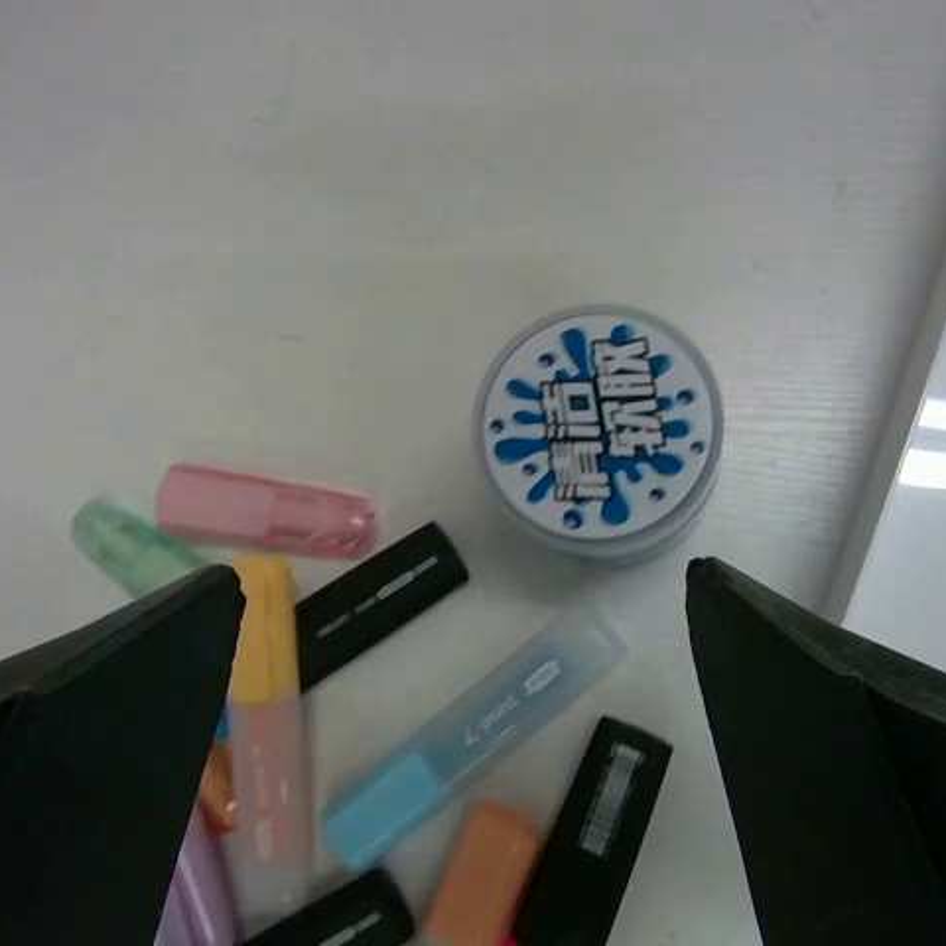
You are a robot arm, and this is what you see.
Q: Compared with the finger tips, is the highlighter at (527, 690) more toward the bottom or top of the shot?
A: Bottom
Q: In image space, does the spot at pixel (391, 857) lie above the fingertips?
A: No
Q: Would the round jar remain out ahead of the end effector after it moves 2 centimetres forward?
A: Yes
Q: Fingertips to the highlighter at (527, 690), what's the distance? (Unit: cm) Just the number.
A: 10.8
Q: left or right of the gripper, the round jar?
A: right
